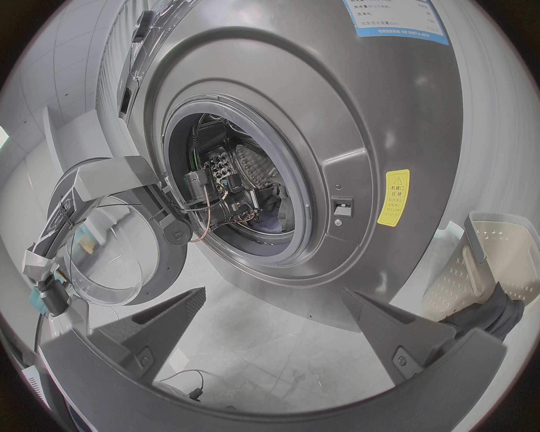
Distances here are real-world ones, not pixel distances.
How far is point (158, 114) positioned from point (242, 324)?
2.080 feet

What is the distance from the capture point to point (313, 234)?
18.5cm

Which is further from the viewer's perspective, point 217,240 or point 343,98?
point 217,240

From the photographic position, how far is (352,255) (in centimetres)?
16.6

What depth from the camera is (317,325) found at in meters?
0.372

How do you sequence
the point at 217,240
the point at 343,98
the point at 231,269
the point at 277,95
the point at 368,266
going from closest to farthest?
the point at 343,98, the point at 277,95, the point at 368,266, the point at 217,240, the point at 231,269

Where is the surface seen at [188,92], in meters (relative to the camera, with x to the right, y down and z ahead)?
(-0.106, -0.159, 0.138)

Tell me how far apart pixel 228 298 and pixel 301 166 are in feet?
1.969

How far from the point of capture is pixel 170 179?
0.957 feet

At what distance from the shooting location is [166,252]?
34.6cm

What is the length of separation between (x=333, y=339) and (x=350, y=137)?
0.494 metres

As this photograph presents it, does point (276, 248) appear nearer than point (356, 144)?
No

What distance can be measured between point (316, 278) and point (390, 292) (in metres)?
0.122

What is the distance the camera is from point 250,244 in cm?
35.8

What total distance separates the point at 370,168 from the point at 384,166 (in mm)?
11

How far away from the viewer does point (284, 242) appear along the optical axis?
0.310 m

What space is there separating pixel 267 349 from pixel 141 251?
458mm

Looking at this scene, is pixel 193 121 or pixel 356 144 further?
pixel 193 121

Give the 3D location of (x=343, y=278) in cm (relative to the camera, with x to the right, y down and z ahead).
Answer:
(11.1, 9.5, 19.6)

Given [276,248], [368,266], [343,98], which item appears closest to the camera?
[343,98]

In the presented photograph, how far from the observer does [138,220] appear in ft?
0.872

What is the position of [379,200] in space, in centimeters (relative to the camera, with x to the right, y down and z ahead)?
(9.4, -1.3, 10.7)

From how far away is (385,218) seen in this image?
0.111 metres
